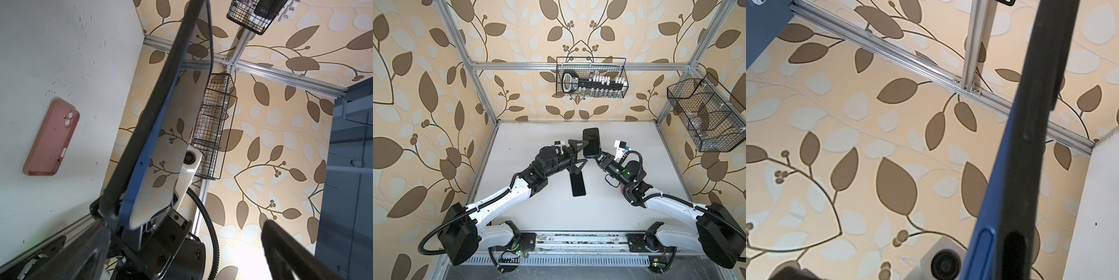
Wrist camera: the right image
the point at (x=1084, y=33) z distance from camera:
516 millimetres
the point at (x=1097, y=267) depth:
479 millimetres
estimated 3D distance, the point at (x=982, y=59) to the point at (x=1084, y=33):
279 millimetres
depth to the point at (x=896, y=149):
821 millimetres
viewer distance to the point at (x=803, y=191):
786 millimetres
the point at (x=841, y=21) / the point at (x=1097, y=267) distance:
917 millimetres
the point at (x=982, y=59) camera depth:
742 millimetres
